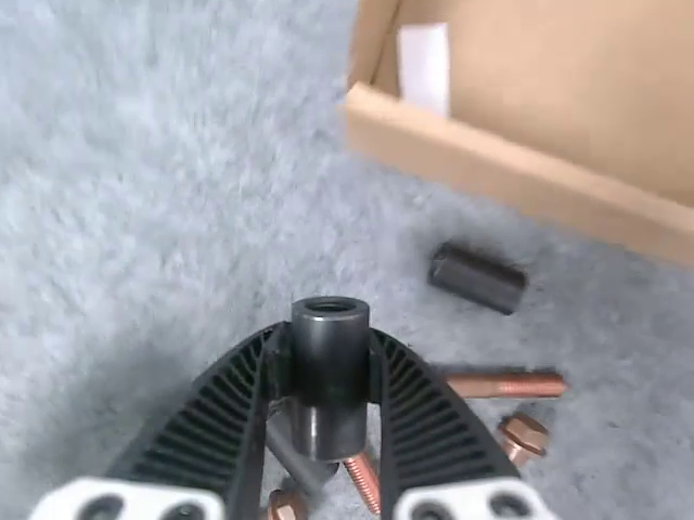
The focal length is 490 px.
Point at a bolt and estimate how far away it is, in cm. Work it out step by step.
Pixel: (526, 438)
Opposite edges: (513, 416), (534, 457)
Apparent size = sqrt((534 - 513)**2 + (457 - 416)**2) = 46 px
Real size ~ 1.7 cm
Depth = focal length * real size / apparent size = 490 * 1.7 / 46 = 18.1 cm
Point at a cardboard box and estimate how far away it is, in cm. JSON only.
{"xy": [569, 125], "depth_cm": 19.2}
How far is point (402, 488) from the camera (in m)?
0.081
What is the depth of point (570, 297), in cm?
19.8
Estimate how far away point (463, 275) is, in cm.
18.3
